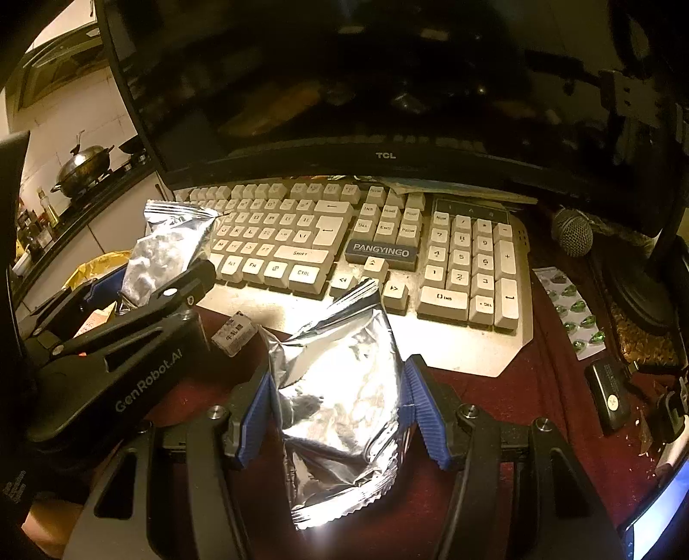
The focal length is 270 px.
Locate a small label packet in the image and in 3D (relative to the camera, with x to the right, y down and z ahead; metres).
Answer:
[235,334], at (-0.080, 0.033, 0.184)

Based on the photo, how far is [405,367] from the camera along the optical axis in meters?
0.110

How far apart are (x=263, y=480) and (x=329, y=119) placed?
0.293 metres

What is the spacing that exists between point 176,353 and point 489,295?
0.183 m

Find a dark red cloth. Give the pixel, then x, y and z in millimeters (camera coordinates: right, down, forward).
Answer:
[538, 388], at (129, 65, 130)

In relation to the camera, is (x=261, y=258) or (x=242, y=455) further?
(x=261, y=258)

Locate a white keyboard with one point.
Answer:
(388, 241)

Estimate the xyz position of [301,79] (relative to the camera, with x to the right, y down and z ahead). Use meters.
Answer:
(-0.039, -0.196, 0.187)

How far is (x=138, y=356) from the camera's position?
6.5cm

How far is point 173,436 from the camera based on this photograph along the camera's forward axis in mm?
64

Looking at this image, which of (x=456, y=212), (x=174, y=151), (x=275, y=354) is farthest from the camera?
(x=174, y=151)

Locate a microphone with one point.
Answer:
(572, 231)

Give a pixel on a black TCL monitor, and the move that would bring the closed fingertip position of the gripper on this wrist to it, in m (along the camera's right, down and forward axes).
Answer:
(388, 86), offset (0.037, -0.211, 0.047)

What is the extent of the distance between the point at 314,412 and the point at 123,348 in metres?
0.075

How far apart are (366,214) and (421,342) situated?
11.8cm

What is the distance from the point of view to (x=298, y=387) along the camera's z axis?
0.098m

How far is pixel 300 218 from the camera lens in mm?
236

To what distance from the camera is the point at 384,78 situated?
0.171 m

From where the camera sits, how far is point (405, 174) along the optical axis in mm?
241

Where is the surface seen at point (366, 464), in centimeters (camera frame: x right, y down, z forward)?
(0.9, 6.5, 8.3)

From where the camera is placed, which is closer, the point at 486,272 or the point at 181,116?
the point at 486,272

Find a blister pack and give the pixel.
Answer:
[573,310]

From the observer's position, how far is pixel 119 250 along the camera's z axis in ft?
2.475
